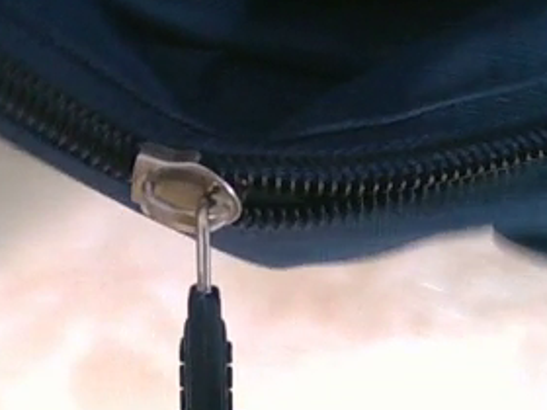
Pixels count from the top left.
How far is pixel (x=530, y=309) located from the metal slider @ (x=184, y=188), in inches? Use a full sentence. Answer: As the crow flies, pixel (x=530, y=309) to the metal slider @ (x=184, y=188) is 4.5 inches.
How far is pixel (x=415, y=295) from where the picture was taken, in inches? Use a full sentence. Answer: Along the camera's viewing axis, pixel (x=415, y=295) is 7.0 inches out.
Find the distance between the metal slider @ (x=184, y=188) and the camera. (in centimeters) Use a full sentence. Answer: From the viewpoint of this photo, the metal slider @ (x=184, y=188) is 10.5 centimeters away.
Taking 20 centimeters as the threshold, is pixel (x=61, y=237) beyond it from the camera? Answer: No
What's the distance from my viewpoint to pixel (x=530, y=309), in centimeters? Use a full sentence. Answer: Pixel (x=530, y=309) sits 18.8 centimeters from the camera.
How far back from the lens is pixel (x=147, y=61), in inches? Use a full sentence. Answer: The z-distance from the camera to pixel (x=147, y=61) is 6.0 inches.
